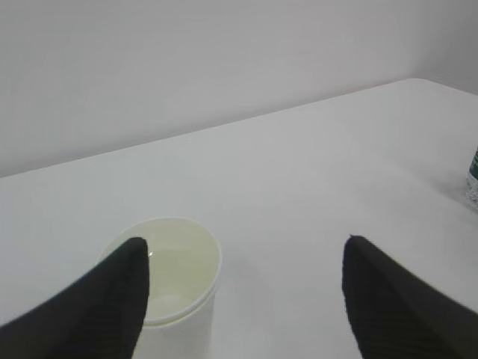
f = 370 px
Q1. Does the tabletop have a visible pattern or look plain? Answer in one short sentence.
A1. The tabletop looks plain, with no visible pattern.

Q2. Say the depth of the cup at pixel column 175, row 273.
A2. 24.9 cm

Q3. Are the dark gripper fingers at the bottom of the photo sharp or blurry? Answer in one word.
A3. Blurry

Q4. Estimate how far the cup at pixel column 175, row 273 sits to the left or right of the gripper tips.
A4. left: 4.6 cm

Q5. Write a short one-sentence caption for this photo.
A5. A robot gripper's view of a pale, rounded cup-like object on a plain white table, with a dark object partly in view at the right edge.

